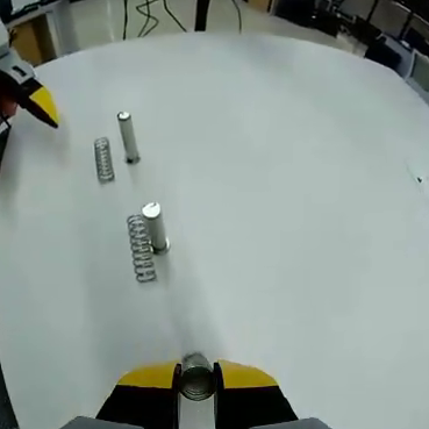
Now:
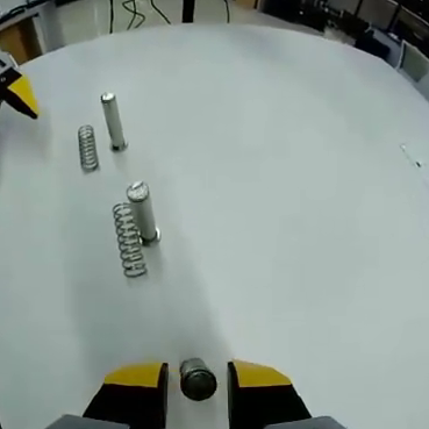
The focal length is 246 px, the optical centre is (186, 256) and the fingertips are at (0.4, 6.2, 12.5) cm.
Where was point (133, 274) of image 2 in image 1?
[144, 280]
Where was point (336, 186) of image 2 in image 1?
[336, 201]
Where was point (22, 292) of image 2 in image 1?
[41, 293]
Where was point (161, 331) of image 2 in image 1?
[169, 334]
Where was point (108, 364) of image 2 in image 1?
[121, 365]
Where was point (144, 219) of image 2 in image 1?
[156, 231]
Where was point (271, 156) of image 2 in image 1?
[275, 171]
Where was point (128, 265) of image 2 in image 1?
[140, 271]
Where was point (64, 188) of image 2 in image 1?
[80, 196]
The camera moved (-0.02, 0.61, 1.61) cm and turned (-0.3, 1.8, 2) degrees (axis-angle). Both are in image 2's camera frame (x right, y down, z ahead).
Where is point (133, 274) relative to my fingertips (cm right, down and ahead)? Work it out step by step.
Same point in image 1: (144, 280)
Lens distortion: small
Without the rotation = (144, 280) rotated by (0.3, -1.8, -2) degrees = (137, 280)
Parallax in y = 280 - 274 = 6 px, too small to triangulate
Depth by eye ~ 16.4 cm
Right of the camera = (x - centre x) * depth / focal length = (133 - 186) * 16.4 / 246 = -3.5 cm
Down from the camera = (y - centre y) * depth / focal length = (274 - 256) * 16.4 / 246 = 1.2 cm
From the fingertips = (right, down, depth) - fingertips = (-3.5, 1.2, 16.4) - (0.4, 6.2, 12.5) = (-3.9, -5.0, 3.9) cm
Between the fingers? no
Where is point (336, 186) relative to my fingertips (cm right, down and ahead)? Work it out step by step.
Same point in image 1: (336, 201)
Lens distortion: too large to triangulate
Depth by eye ~ 20.4 cm
Right of the camera ~ 14.8 cm
Down from the camera ~ -6.9 cm
From the fingertips = (right, down, depth) - fingertips = (14.8, -6.9, 20.4) - (0.4, 6.2, 12.5) = (14.4, -13.1, 7.9) cm
Between the fingers? no
